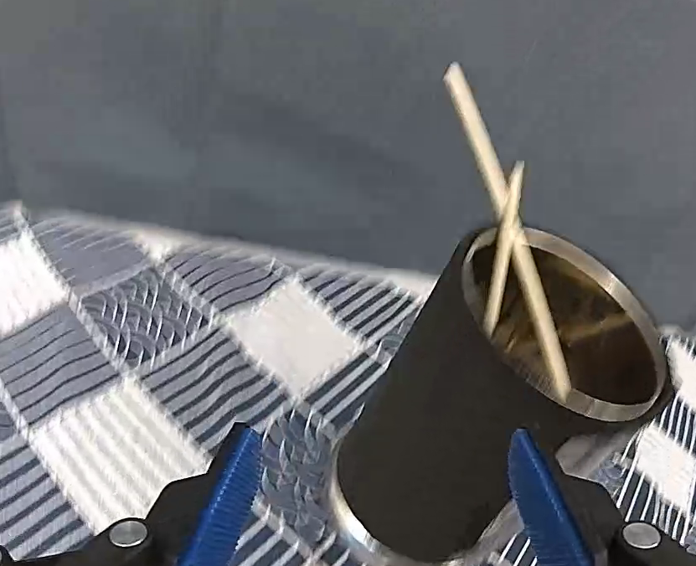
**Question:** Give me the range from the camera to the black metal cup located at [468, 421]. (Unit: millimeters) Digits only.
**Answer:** 175

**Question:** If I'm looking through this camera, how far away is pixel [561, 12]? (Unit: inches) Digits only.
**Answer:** 10.9

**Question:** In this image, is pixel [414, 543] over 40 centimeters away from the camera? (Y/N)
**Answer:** N.

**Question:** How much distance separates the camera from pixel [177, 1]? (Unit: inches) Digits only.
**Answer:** 10.3

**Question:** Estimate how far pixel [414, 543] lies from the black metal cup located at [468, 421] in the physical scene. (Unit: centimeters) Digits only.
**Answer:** 9.5

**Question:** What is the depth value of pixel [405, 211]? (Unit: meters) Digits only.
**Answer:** 0.383

